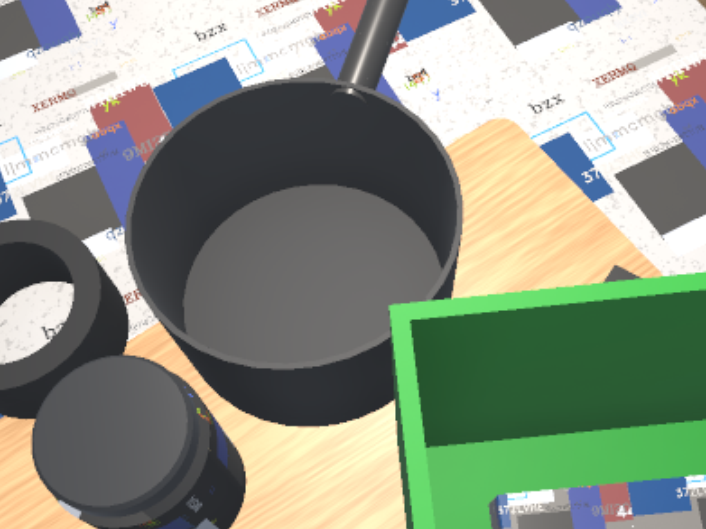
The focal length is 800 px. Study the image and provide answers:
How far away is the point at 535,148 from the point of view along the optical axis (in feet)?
1.74

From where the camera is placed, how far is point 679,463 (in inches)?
16.58

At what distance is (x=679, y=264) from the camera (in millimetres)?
484

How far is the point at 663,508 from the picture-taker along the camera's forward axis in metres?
0.36

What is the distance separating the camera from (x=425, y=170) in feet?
1.48

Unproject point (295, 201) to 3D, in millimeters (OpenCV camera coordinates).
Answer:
(-37, -39, 519)

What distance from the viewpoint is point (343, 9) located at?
1.974 feet

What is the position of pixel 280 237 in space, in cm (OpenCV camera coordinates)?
(-4.5, -1.6, 50.7)

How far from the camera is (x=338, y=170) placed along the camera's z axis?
0.51 meters

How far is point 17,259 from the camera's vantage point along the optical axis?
481mm

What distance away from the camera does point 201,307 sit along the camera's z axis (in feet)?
1.59
